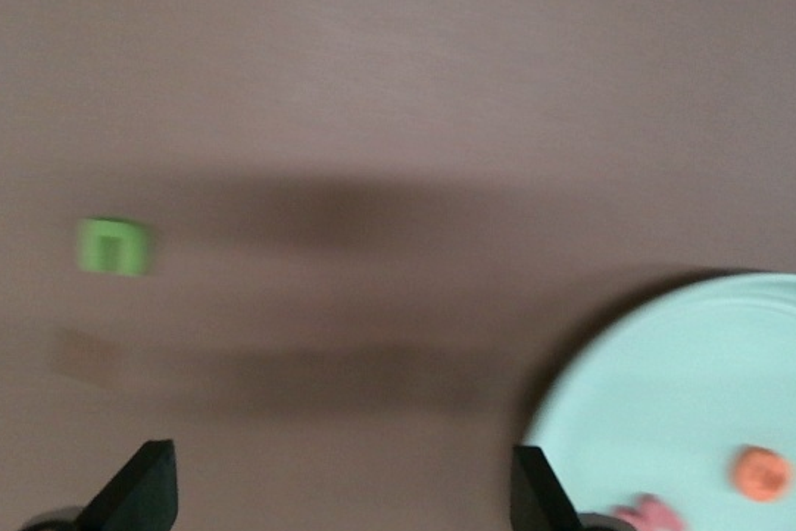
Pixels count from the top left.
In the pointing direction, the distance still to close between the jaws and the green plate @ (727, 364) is 0.092 metres.
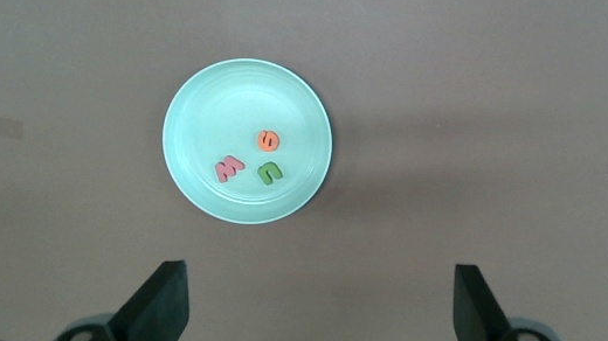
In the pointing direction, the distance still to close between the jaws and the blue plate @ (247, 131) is 0.387 metres.
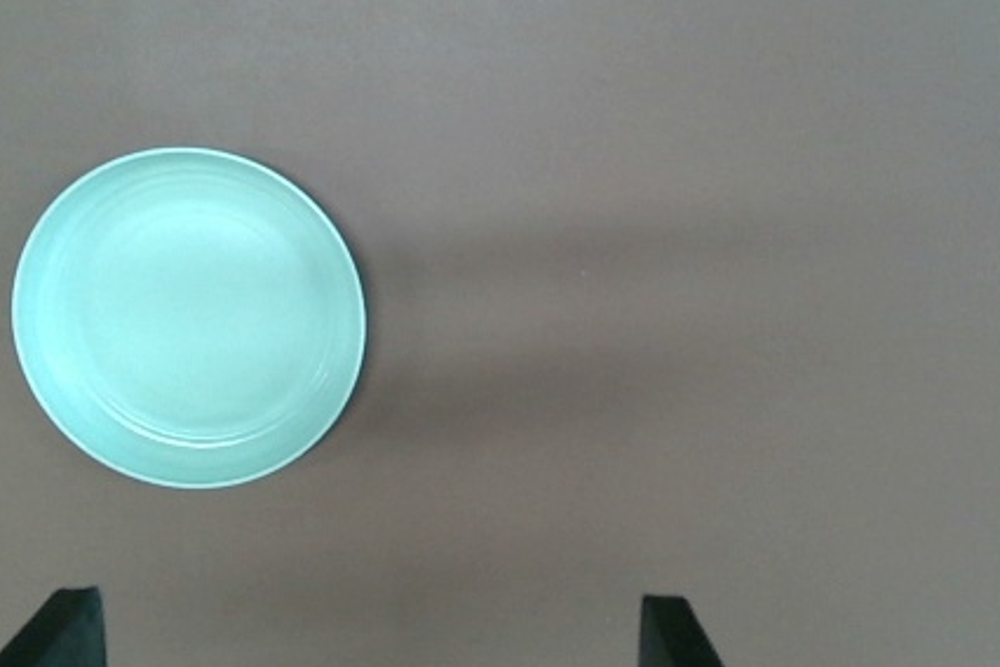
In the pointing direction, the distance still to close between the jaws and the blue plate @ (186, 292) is 0.371 metres.
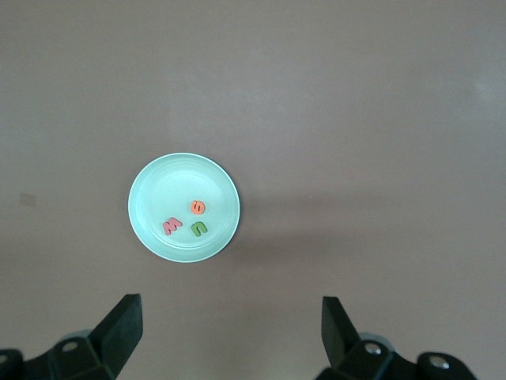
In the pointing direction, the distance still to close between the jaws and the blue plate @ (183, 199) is 0.401 metres.
